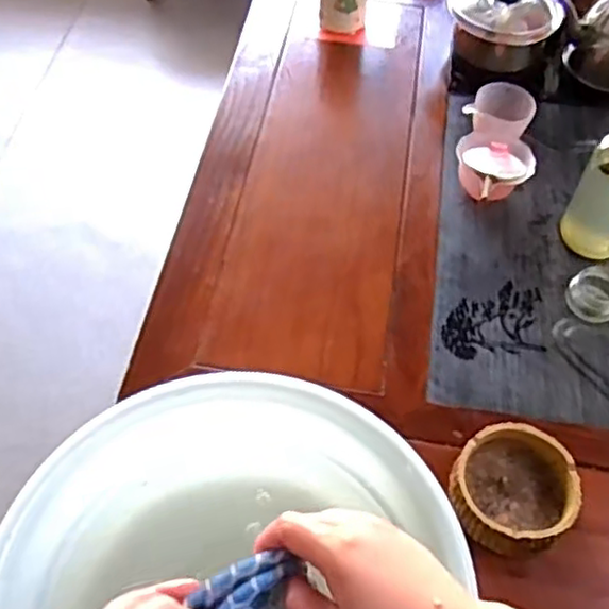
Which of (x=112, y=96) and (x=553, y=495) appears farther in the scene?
(x=112, y=96)

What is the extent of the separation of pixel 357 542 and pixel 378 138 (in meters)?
0.73

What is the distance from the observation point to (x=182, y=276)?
0.91m

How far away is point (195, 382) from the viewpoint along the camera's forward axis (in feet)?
2.21

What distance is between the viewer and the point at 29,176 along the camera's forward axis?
192.8cm

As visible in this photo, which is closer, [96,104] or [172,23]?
[96,104]

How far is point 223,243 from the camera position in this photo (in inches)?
37.00

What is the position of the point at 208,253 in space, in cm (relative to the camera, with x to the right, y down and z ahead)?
(-12.0, -6.4, 92.9)

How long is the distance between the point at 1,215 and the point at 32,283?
237 millimetres

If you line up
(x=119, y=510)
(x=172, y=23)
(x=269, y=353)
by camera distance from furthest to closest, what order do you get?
(x=172, y=23) → (x=269, y=353) → (x=119, y=510)

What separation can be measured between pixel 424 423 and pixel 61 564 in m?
0.39

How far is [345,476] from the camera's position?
2.191ft

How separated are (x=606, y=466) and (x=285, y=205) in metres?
0.50

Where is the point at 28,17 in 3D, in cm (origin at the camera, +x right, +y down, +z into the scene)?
(-86.4, -89.7, 228.7)

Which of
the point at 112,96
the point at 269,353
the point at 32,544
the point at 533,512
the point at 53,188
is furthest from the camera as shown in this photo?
the point at 112,96

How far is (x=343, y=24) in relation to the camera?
1149 millimetres

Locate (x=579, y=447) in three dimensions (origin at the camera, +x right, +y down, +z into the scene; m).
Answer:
(0.293, 0.152, 0.790)

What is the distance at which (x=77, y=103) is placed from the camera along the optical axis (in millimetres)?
2098

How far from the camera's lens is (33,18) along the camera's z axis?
7.488 ft

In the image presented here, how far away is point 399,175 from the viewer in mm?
1010

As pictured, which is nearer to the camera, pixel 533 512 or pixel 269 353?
pixel 533 512

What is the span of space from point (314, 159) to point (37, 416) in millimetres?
889

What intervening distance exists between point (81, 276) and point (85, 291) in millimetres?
46
